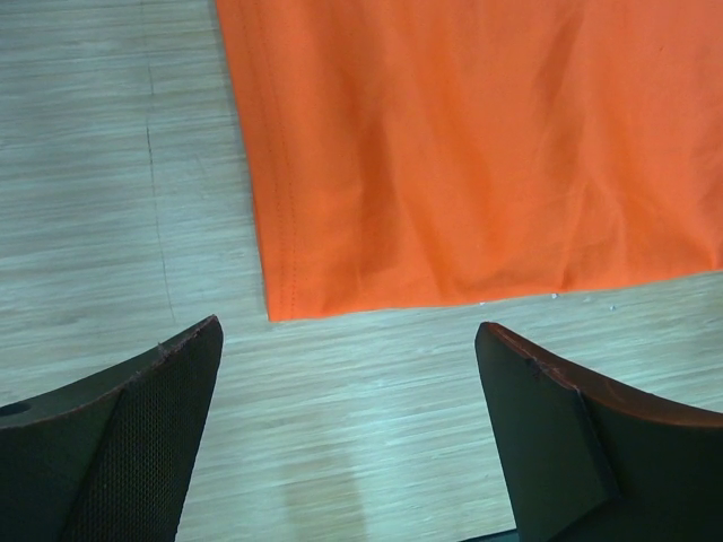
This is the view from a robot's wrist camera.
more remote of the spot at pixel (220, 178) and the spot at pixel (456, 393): the spot at pixel (456, 393)
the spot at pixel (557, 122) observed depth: 22.7 cm
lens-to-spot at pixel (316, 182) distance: 21.9 cm
